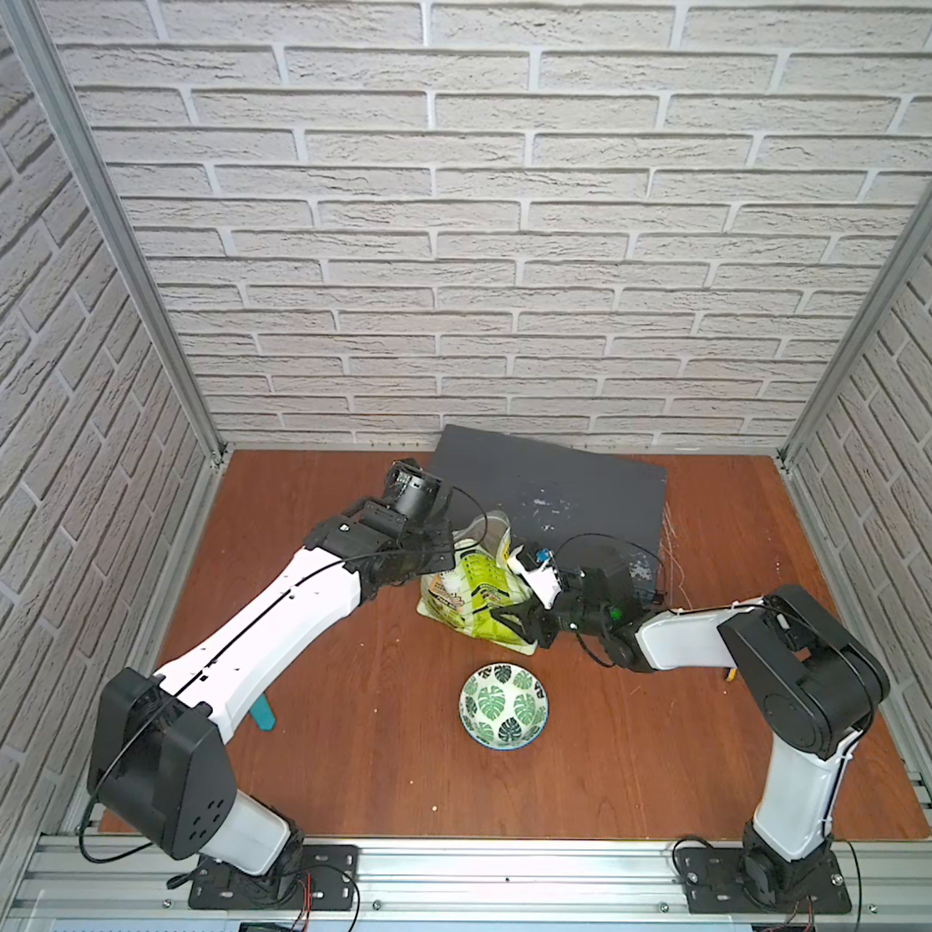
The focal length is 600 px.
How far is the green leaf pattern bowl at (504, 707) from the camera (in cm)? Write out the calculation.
Physical size ≈ 13.0 cm
Edges: (458, 707), (549, 707)
Size in pixels = 549 − 458 = 91 px
Depth = focal length × physical size ÷ size in pixels = 600 × 13.0 ÷ 91 = 85.7 cm
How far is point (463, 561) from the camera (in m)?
0.86
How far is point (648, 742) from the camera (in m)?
0.87
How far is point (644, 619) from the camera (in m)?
0.76
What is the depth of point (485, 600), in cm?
90.9
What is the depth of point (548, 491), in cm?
112.0
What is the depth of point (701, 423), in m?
1.23
